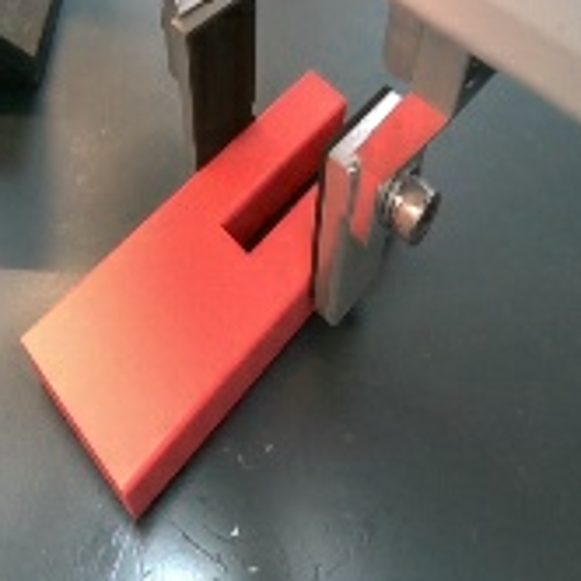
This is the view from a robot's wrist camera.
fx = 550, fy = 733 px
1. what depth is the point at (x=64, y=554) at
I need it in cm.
11.8 centimetres.
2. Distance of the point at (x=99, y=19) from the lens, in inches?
7.6 inches.
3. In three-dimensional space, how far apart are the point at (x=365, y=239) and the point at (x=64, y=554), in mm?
86 millimetres.
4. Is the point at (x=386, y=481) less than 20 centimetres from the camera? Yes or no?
Yes.
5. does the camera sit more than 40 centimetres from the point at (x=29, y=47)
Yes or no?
No.
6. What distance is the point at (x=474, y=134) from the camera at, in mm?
183 millimetres.
